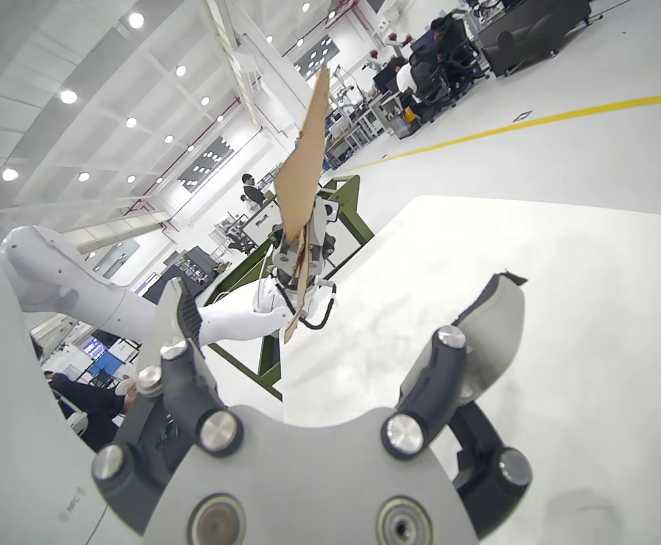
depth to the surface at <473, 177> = 1.920 metres
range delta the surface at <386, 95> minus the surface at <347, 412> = 3.674 metres
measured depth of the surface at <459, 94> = 3.698 metres
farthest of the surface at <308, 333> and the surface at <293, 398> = The surface at <308, 333>
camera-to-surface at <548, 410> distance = 0.214 metres
